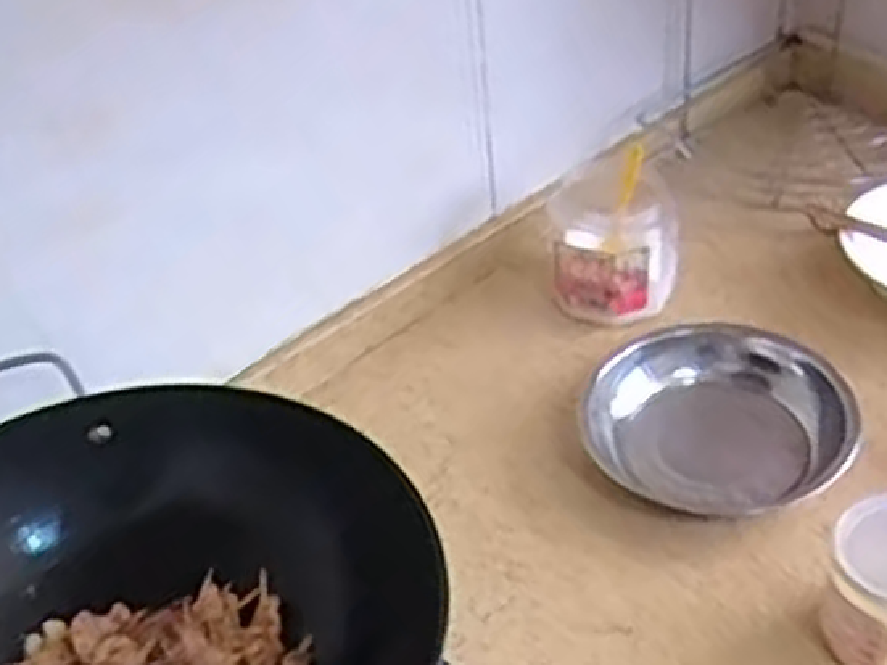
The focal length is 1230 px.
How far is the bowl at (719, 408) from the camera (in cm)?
92.9
